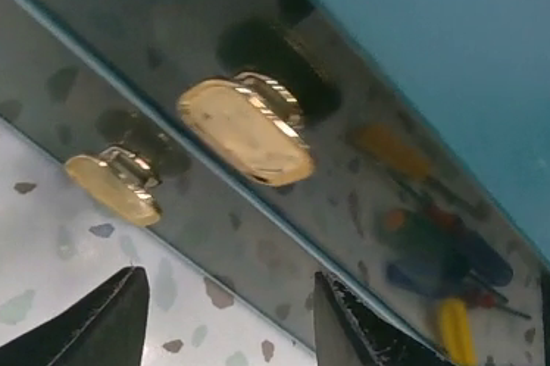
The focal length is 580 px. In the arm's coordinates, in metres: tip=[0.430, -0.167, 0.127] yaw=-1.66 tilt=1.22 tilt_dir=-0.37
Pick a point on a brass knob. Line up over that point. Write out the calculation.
Brass knob: pixel (115, 177)
Spot straight below the gripper: (68, 306)
Error right in the image ≈ -0.006 m, after correcting for the viewing angle (in raw pixels, the point is right of the landing spot)
Error up in the image ≈ 0.042 m
Image right, in the arm's axes = (cos(yaw), sin(yaw)) = (cos(-1.66), sin(-1.66)) = (-0.089, -0.996)
Image up, in the arm's axes = (-sin(yaw), cos(yaw)) = (0.996, -0.089)
Move = error right × image right + error up × image up = -0.006 × (-0.089, -0.996) + 0.042 × (0.996, -0.089) = (0.042, 0.002) m
New position = tip + move = (0.430, -0.167) + (0.042, 0.002) = (0.472, -0.165) m
Length of the move = √(0.042² + 0.002²) = 0.042 m
Lined up already (within 0.02 m)? 0.042 ≥ 0.02, so no
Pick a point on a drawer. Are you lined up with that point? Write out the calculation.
Drawer: pixel (413, 143)
Spot straight below the gripper: (68, 306)
Error right in the image ≈ 0.033 m
Error up in the image ≈ 0.034 m
Image right, in the arm's axes = (cos(yaw), sin(yaw)) = (cos(-1.66), sin(-1.66)) = (-0.089, -0.996)
Image up, in the arm's axes = (-sin(yaw), cos(yaw)) = (0.996, -0.089)
Move = error right × image right + error up × image up = 0.033 × (-0.089, -0.996) + 0.034 × (0.996, -0.089) = (0.031, -0.036) m
New position = tip + move = (0.430, -0.167) + (0.031, -0.036) = (0.461, -0.203) m
Length of the move = √(0.031² + (-0.036)²) = 0.048 m
Lined up (within 0.02 m)? 0.048 ≥ 0.02, so no
